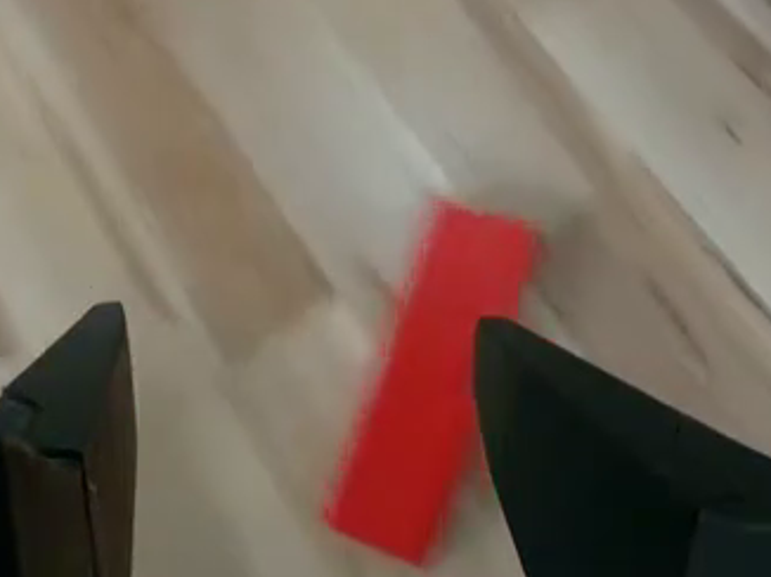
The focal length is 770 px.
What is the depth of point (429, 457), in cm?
19.1
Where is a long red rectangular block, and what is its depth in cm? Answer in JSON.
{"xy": [415, 441], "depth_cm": 19.2}
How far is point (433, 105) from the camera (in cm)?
22.0
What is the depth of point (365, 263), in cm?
21.7
